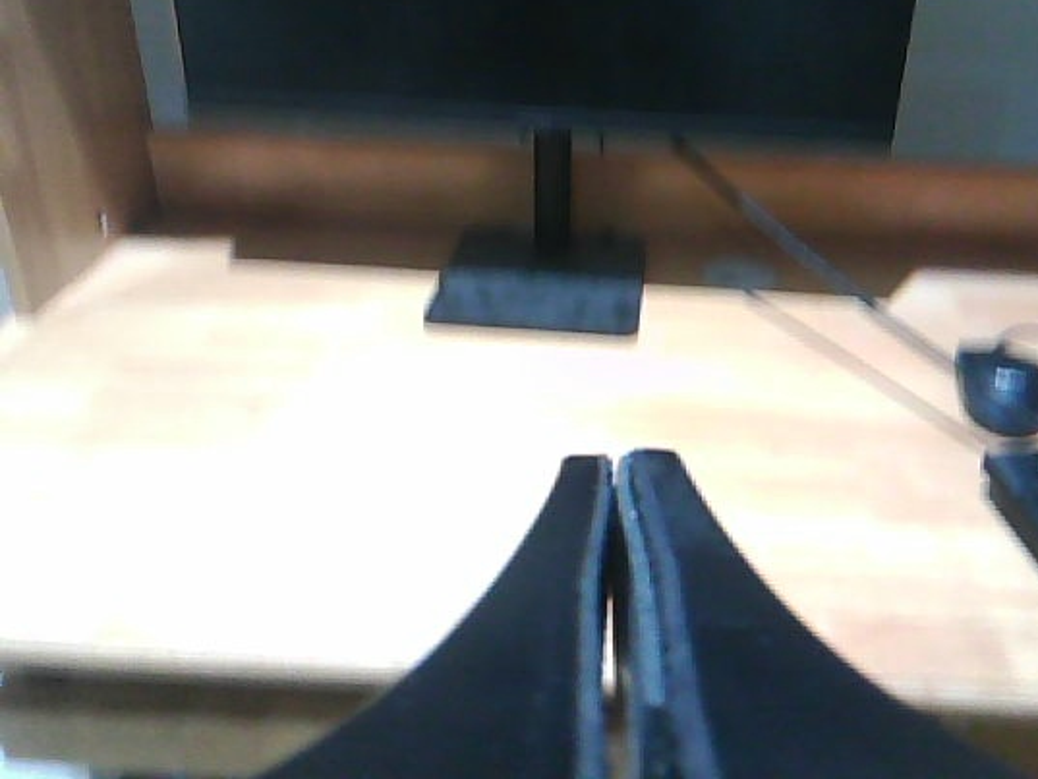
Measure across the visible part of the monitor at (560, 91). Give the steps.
Physical size ≈ 53.0 cm
Endpoints: (188, 91), (897, 91)
Size in the image = 897 - 188 = 709 px
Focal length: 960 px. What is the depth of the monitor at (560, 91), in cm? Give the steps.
Distance = focal length · physical size / size in the image = 960 · 53.0 / 709 = 71.8 cm
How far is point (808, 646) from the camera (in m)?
0.075
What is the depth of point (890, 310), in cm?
81.6
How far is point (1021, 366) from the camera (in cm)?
67.8
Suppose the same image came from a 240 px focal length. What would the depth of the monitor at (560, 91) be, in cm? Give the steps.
Distance = focal length · physical size / size in the image = 240 · 53.0 / 709 = 17.9 cm
